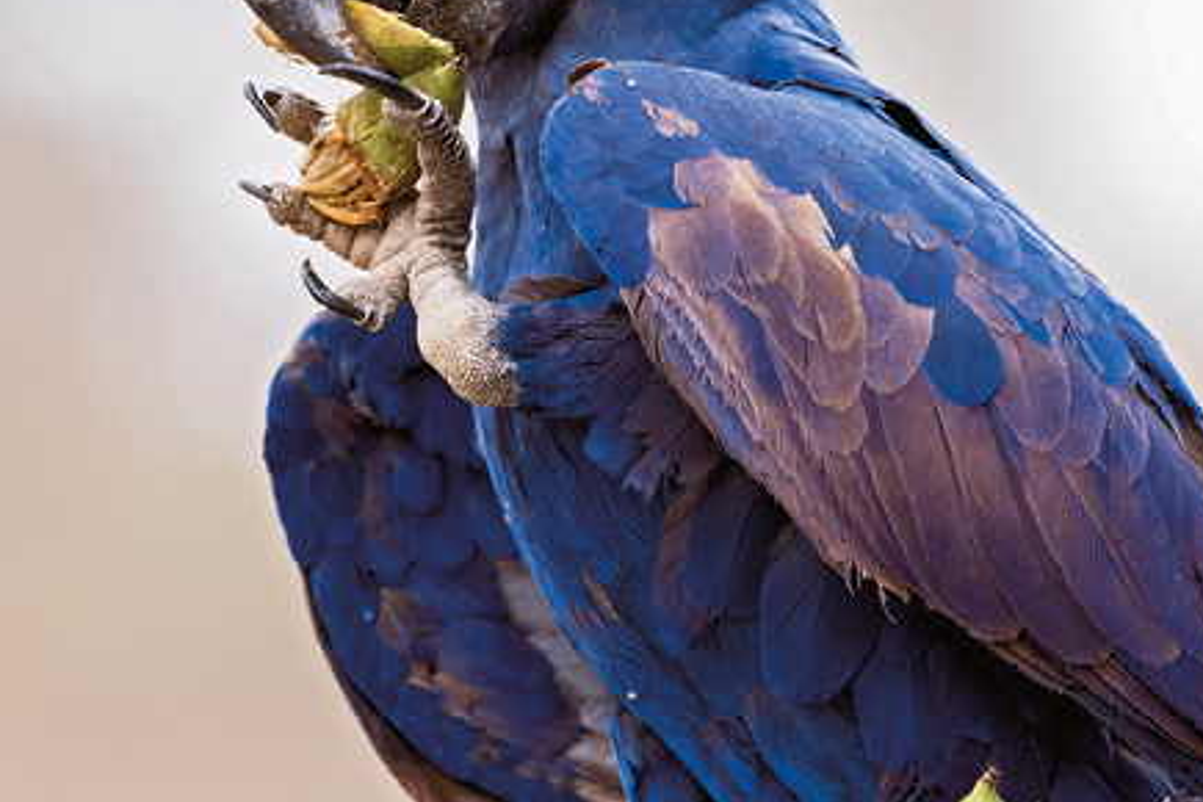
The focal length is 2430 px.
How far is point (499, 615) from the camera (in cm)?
70.4
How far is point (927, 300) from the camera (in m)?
0.530
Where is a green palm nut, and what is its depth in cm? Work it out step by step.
Location: (363, 128)
Endpoints: (336, 219), (416, 29)
Size in the image = √((416 − 336)² + (219 − 29)²) = 206 px
Actual size ≈ 5.0 cm
Depth = focal length × actual size / size in the image = 2430 × 5.0 / 206 = 59.0 cm
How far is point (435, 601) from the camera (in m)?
0.699
